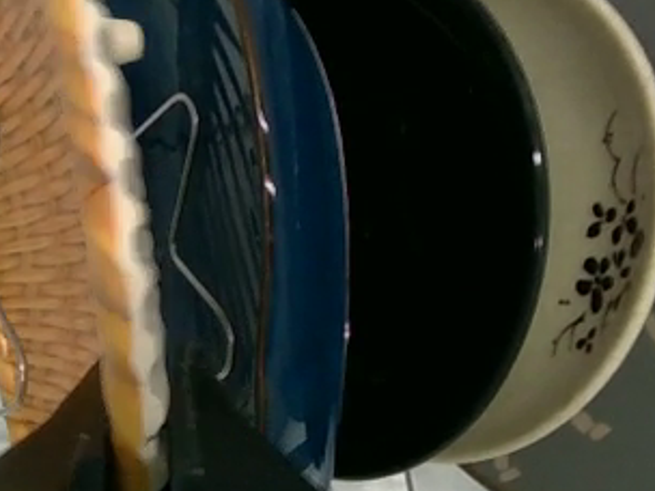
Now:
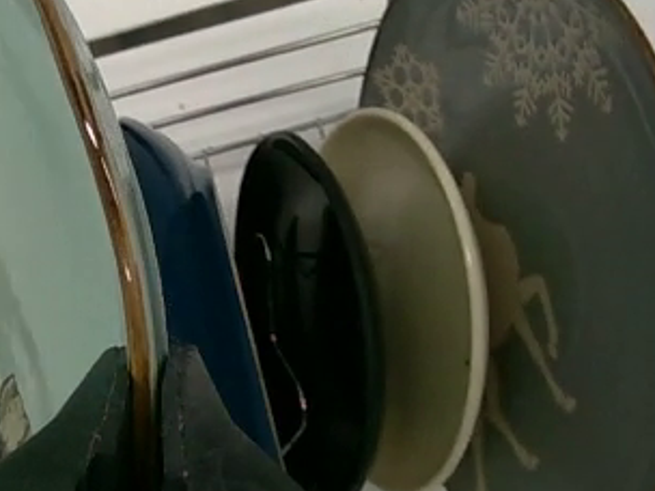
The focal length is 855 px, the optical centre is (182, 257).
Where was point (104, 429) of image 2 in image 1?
on the gripper
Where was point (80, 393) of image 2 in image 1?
on the gripper
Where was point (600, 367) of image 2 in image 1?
out of view
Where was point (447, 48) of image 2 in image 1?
out of view
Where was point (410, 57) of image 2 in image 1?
out of view
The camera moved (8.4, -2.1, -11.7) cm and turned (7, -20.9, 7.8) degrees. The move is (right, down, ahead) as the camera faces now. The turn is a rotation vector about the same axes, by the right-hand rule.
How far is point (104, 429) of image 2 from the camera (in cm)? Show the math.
Match in image 1: it moves with the camera, so can't triangulate
Estimated depth: about 10.9 cm
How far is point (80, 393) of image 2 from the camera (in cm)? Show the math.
Match in image 1: it moves with the camera, so can't triangulate
Estimated depth: about 12.0 cm
